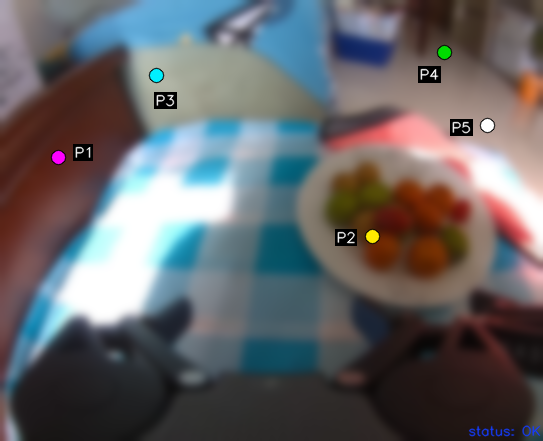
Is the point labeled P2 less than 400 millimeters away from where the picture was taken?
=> Yep
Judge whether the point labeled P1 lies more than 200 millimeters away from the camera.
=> Yep
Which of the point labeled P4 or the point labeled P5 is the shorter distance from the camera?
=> The point labeled P5
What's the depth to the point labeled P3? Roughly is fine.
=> About 352 millimeters
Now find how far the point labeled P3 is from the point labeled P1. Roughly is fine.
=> About 201 millimeters
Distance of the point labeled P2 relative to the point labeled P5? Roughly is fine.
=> About 1330 millimeters
